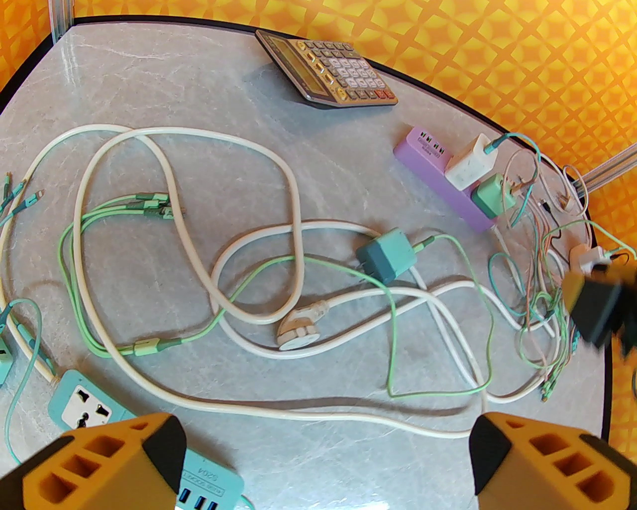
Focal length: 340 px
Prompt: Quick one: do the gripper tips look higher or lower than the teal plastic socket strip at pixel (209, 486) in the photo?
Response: Higher

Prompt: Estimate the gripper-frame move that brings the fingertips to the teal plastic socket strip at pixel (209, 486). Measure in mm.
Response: 75 mm to the left; 152 mm down; 44 mm forward

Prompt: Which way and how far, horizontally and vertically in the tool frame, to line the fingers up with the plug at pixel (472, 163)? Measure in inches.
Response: 7.5 in to the right; 1.3 in up

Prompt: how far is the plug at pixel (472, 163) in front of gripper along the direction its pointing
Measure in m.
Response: Approximately 0.285 m

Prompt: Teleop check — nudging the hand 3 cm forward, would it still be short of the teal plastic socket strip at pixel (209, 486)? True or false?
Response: True

